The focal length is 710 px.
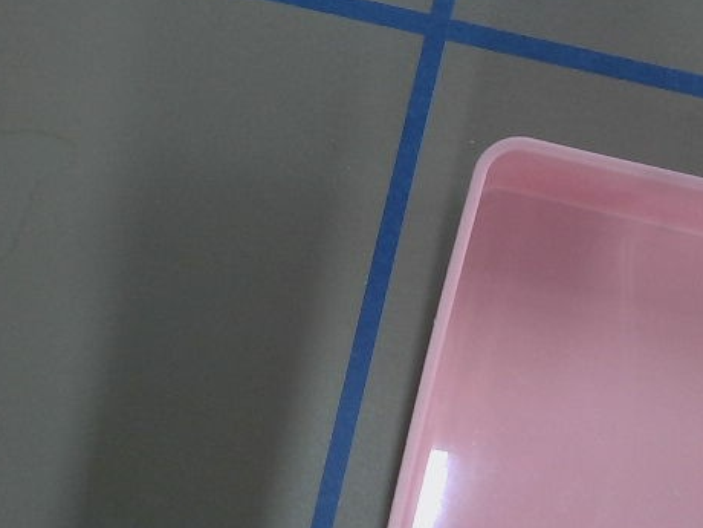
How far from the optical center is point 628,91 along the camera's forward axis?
0.313 metres

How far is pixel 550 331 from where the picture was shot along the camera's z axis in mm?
320

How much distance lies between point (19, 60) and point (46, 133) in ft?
0.120

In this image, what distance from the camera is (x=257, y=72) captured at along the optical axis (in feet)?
1.073

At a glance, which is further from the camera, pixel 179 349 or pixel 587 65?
pixel 179 349

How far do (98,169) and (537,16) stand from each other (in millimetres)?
216

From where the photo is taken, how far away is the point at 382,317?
0.330 meters

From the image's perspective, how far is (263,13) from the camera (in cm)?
32.5

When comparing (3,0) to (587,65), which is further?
(3,0)

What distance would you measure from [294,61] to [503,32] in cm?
9.8

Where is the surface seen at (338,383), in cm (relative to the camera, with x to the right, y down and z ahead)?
(-0.6, 5.5, 33.3)

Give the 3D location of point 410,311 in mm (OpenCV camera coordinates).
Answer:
(27, 22, 328)

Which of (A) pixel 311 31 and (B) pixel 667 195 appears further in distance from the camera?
(A) pixel 311 31

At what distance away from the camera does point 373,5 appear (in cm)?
32.0

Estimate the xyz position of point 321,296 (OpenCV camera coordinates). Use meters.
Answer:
(-0.014, 0.015, 0.331)

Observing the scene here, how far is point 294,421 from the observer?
0.336 m

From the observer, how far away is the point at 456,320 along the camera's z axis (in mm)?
323

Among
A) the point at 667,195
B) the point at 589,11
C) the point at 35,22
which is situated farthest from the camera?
the point at 35,22

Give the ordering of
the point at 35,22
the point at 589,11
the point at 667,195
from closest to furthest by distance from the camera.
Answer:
the point at 667,195 < the point at 589,11 < the point at 35,22

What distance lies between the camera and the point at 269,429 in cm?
33.7

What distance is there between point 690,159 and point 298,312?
7.64 inches

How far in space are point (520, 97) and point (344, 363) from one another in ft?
0.484
